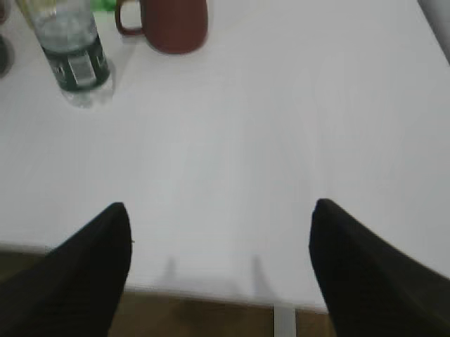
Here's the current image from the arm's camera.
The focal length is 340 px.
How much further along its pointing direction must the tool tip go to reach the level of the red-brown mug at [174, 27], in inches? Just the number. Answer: 11.9
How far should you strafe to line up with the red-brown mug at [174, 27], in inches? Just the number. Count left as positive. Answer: 1.9
